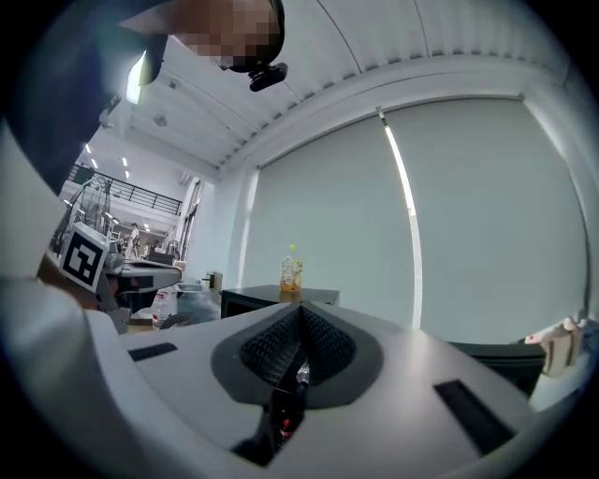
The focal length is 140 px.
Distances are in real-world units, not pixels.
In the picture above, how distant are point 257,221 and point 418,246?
5.597 feet

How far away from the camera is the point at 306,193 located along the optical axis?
1.400 meters

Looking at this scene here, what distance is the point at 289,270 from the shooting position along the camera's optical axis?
581 mm

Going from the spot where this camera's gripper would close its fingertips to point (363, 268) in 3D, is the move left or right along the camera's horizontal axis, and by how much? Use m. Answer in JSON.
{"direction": "right", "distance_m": 0.436}

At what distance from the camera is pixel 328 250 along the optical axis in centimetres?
113.0

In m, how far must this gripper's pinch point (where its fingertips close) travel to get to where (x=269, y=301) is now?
0.343

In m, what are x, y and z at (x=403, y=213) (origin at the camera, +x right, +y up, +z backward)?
(0.689, 0.141, -0.840)

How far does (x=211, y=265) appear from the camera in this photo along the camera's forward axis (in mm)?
1916

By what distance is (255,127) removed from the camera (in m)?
1.729

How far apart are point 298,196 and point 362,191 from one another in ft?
2.183

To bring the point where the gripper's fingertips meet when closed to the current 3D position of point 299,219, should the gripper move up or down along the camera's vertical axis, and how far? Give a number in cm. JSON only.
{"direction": "up", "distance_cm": 20.2}

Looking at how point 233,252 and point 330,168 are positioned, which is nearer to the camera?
point 330,168

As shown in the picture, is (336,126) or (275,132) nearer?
(336,126)

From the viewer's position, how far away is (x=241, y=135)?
1845mm

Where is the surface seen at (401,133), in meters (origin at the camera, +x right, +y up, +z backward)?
(0.852, 0.868, -0.908)

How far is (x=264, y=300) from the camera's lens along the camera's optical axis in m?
0.405

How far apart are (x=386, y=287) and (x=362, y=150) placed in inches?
45.23

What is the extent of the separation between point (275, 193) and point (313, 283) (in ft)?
3.808

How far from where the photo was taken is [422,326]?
24.31 inches

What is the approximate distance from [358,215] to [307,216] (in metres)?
0.484

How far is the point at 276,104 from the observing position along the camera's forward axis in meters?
1.376

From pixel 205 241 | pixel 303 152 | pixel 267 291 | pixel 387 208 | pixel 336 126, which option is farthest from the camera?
pixel 205 241

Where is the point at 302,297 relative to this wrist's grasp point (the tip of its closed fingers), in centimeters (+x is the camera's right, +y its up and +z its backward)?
(0.8, -16.3, -35.1)

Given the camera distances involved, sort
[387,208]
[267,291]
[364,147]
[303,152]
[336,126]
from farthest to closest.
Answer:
[303,152] > [336,126] > [364,147] > [387,208] > [267,291]

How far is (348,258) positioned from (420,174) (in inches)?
32.37

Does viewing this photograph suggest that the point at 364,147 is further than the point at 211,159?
No

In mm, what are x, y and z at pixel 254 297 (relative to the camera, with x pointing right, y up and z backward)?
(-155, -204, -419)
